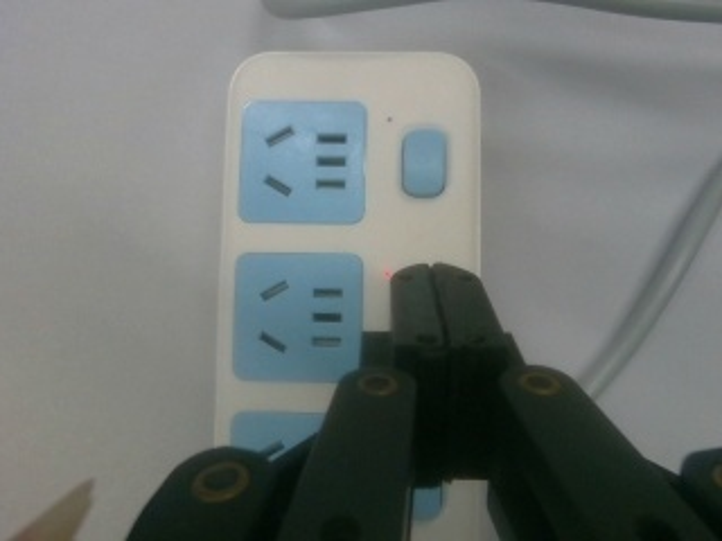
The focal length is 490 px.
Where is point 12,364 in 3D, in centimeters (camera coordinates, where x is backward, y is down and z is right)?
(-16.6, 3.1, -11.4)

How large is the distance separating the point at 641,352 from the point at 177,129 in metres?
0.17

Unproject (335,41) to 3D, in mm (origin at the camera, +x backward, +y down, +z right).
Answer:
(-166, -78, -9)

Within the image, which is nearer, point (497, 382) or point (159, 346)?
point (497, 382)

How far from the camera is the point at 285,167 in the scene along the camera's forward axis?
0.443 ft

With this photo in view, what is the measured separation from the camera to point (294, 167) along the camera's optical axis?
135mm

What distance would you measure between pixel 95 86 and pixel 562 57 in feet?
0.52

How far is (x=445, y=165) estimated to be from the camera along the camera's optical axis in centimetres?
13.2

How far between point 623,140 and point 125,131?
16.7 centimetres

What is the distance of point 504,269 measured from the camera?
0.16m

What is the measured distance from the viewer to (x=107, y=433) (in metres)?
0.16

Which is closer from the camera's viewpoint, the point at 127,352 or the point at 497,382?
the point at 497,382

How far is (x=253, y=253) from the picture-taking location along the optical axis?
13.4 centimetres

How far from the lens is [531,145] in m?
0.16

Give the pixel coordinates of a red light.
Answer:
[389, 273]

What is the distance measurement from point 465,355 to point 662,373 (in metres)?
0.11

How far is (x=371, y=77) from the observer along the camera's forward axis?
136mm

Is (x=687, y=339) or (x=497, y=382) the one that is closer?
(x=497, y=382)
